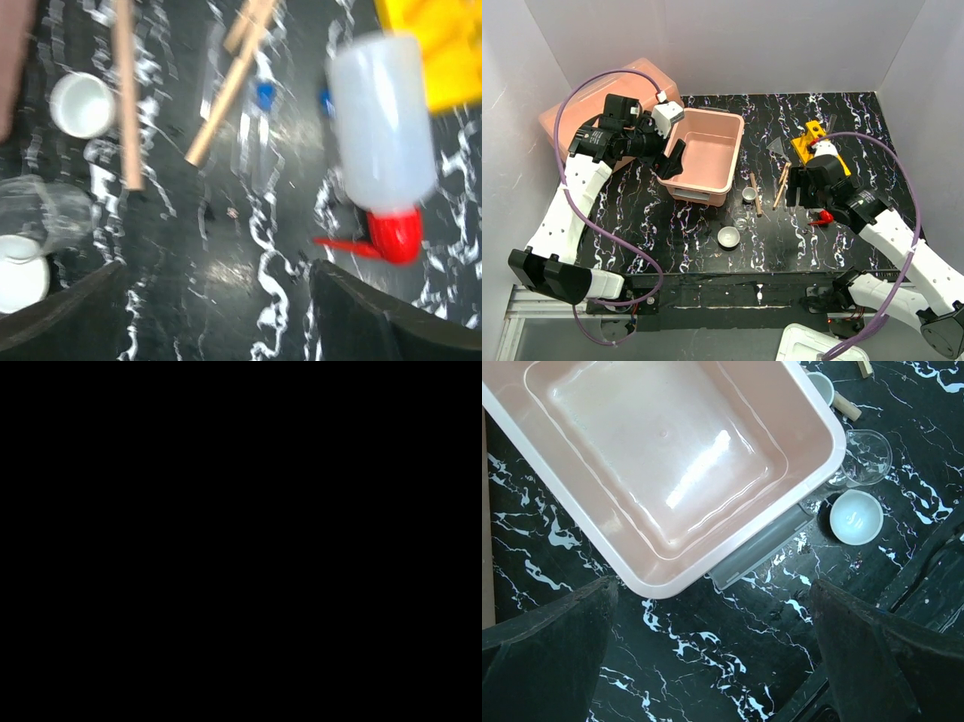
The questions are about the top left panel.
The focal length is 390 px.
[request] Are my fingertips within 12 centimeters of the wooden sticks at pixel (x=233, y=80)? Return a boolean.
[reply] false
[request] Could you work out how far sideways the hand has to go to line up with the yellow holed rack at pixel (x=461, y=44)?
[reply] Maybe 17.5 centimeters to the right.
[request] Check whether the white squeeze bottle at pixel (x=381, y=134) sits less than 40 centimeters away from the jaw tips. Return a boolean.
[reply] true
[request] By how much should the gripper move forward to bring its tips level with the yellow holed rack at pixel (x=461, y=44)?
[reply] The yellow holed rack at pixel (x=461, y=44) is 17.8 centimeters ahead.
